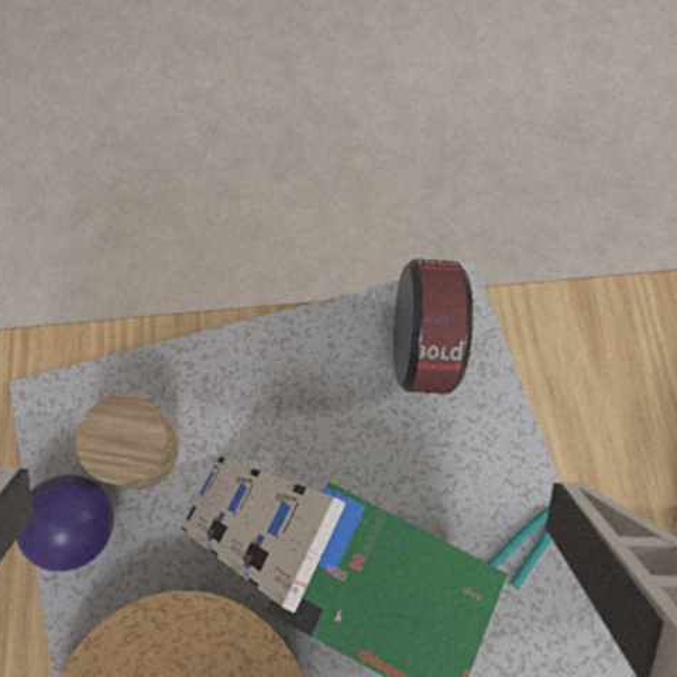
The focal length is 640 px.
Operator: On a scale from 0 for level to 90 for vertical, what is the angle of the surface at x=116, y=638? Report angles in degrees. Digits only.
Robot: 47
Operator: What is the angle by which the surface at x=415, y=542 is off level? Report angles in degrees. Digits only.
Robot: 0
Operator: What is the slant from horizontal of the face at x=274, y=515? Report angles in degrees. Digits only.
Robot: 59
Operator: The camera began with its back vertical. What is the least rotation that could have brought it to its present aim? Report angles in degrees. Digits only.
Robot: 72
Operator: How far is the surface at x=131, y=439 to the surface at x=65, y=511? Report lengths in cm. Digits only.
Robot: 5.3
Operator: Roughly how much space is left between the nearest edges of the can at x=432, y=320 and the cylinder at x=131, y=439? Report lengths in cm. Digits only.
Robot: 14.7
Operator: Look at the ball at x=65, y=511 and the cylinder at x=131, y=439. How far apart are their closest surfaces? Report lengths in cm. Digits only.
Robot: 0.4
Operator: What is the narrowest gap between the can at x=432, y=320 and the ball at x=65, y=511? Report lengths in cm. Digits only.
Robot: 19.3
